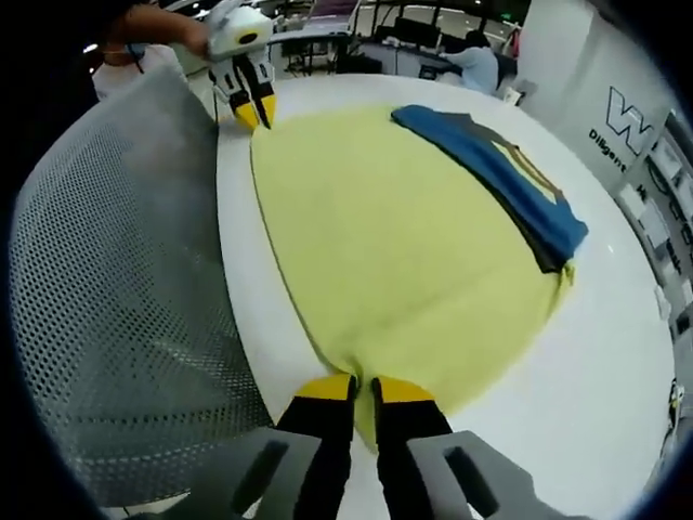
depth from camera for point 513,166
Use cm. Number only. 26.8
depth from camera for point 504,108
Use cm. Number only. 53.5
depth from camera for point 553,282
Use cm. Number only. 16.9
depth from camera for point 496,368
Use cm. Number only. 12.7
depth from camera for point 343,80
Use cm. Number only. 39.1
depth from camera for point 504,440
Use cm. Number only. 10.1
